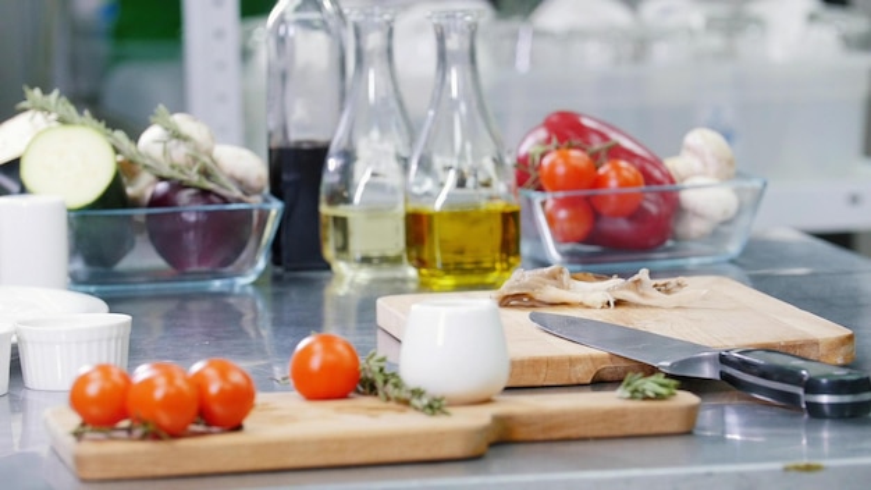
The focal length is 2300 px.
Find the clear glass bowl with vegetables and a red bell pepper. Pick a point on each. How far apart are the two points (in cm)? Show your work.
Clear glass bowl with vegetables: at (149, 199), depth ≈ 169.7 cm
Red bell pepper: at (605, 148), depth ≈ 176.9 cm
Gap in the image plane ≈ 34.4 cm
Depth gap = 176.9 - 169.7 = 7.2 cm
Straight-line distance = sqrt(gap in the image plane^2 + depth gap^2) = sqrt(34.4^2 + 7.2^2) = 35.1 cm
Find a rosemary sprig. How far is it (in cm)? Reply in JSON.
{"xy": [128, 148], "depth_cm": 166.5}
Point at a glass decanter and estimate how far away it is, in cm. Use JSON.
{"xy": [459, 176], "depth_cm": 165.4}
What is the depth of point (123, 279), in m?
1.71
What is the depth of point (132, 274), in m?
1.71
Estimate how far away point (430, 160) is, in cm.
165.9
